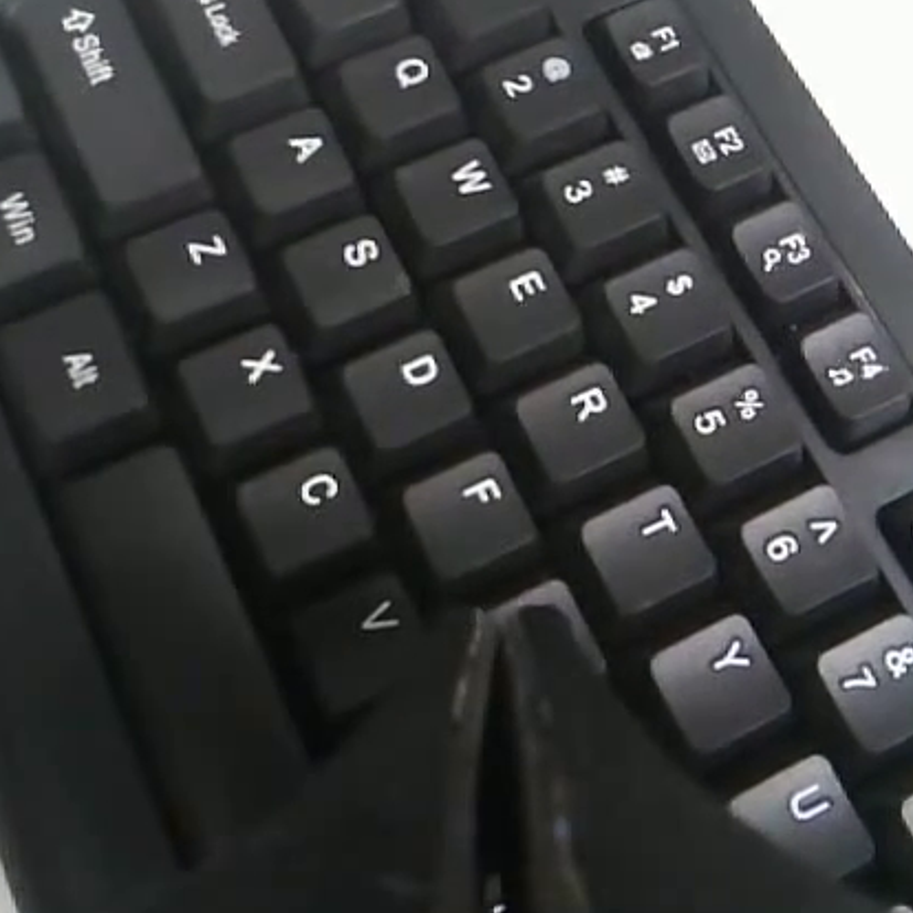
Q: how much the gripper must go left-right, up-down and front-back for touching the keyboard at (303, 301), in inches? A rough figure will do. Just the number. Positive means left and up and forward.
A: [1, 2, 2]
